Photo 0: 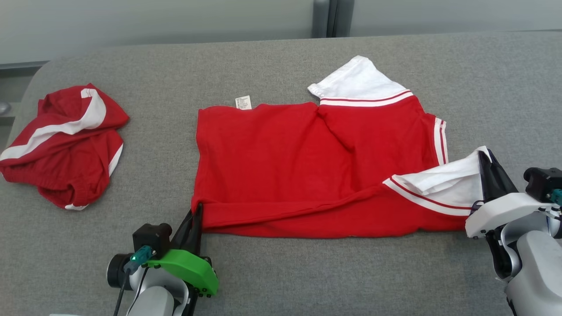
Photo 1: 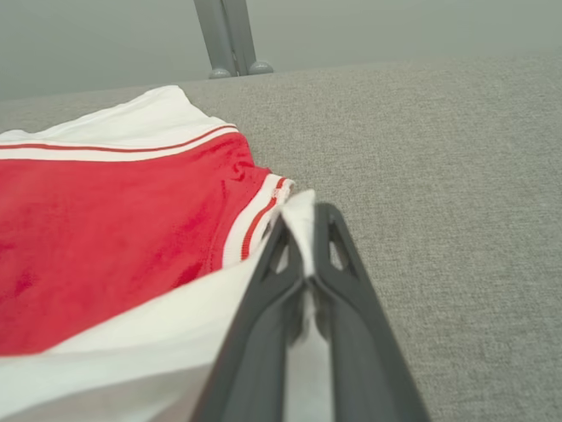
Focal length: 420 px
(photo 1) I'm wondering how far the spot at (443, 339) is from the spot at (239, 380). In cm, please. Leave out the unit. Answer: 12.6
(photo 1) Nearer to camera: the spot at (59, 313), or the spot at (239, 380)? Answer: spot at (239, 380)
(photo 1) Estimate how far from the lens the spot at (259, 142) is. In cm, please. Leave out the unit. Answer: 27.2
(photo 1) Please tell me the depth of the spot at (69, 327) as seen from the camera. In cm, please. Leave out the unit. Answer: 17.2
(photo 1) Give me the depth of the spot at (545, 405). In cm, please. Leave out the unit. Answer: 14.6
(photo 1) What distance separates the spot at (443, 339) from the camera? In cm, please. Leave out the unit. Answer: 16.6
